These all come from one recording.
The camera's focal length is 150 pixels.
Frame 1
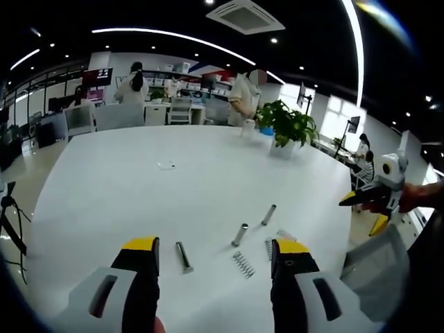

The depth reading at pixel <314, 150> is 142.8 cm.
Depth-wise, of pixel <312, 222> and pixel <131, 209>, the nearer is pixel <131, 209>.
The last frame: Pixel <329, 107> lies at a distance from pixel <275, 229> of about 605.3 cm.
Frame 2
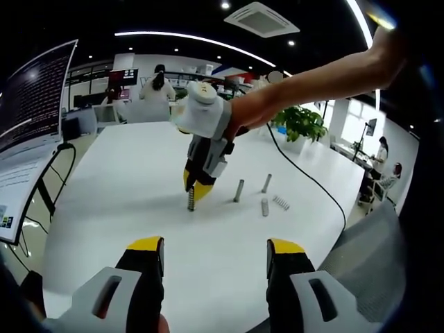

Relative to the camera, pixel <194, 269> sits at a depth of 18.9 cm.
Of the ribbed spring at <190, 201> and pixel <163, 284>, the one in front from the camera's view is pixel <163, 284>.
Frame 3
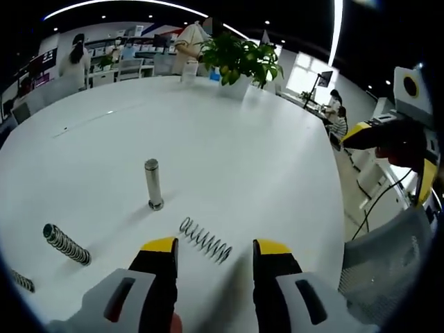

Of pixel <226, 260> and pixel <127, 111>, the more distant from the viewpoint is pixel <127, 111>.
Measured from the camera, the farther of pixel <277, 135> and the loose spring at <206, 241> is pixel <277, 135>.
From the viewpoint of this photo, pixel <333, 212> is 20.0 cm away.
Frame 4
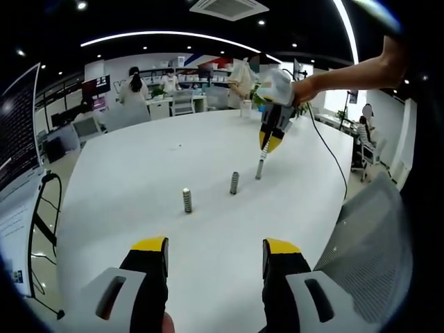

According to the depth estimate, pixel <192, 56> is 449.2 cm from the camera.
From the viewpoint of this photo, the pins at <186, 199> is 27.1 cm away.
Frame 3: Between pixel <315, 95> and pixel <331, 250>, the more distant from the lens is pixel <315, 95>.
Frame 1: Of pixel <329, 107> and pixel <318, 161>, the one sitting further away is pixel <329, 107>.
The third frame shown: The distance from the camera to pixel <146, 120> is 28.0 cm.
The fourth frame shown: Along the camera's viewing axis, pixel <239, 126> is 87.2 cm out.
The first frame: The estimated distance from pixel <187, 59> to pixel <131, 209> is 623.7 cm.
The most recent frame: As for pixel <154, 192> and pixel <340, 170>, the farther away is pixel <340, 170>.
